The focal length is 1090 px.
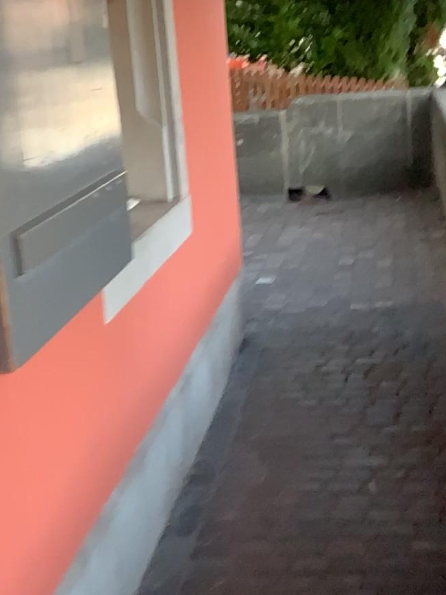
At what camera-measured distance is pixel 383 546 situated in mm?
2827

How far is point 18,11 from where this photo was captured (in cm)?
192

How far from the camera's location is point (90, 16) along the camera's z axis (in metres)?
2.44

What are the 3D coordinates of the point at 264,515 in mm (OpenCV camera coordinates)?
(118, 615, 3078)

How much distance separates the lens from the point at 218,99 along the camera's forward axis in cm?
455

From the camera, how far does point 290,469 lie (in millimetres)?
3376

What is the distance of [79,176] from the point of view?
2213 millimetres

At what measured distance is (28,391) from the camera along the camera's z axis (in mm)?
2053

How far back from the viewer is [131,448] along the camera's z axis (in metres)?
2.89

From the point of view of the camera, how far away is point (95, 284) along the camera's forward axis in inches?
90.4
